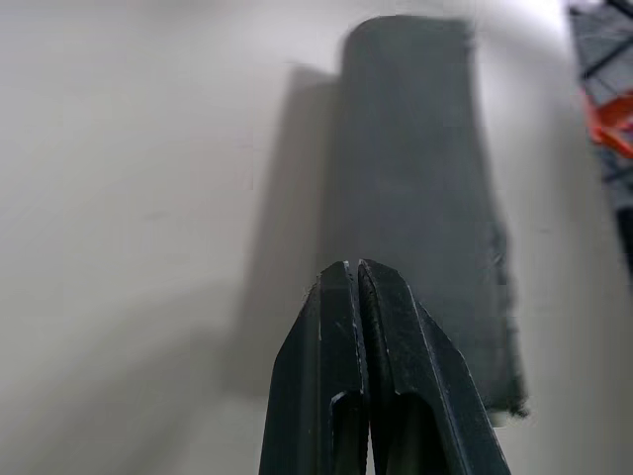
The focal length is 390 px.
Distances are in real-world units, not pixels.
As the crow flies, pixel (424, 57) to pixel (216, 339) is 138mm.
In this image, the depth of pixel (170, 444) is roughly 101mm.
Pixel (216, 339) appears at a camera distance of 117mm.
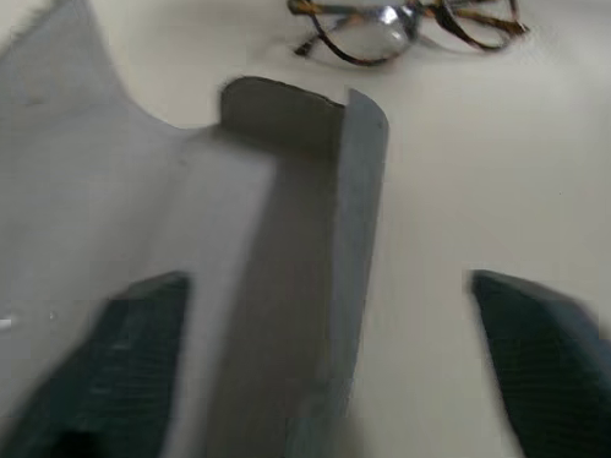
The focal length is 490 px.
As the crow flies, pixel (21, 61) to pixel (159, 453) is 113mm.
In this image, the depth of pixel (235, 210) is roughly 154mm.
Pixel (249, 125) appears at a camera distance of 172mm.
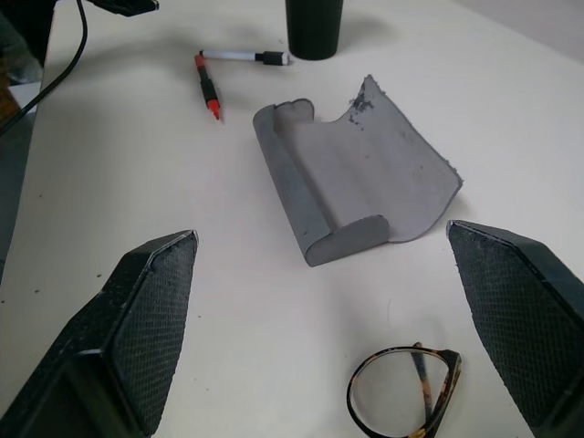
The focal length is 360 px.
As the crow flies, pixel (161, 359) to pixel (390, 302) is 162mm.
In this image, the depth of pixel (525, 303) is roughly 70mm.
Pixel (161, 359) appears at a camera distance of 73mm.
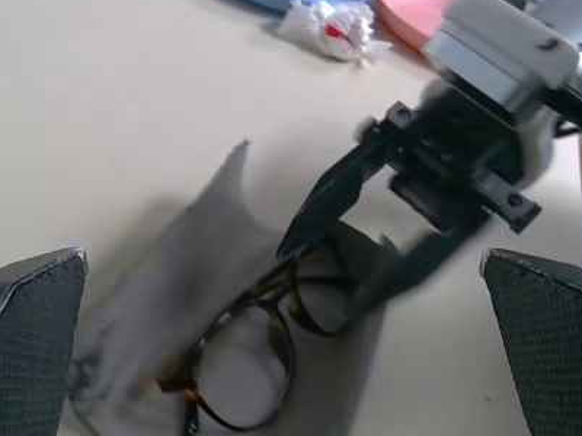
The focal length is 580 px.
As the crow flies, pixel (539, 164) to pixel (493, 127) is 40mm.
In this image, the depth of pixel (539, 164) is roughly 263mm.
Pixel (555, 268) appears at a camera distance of 89mm.
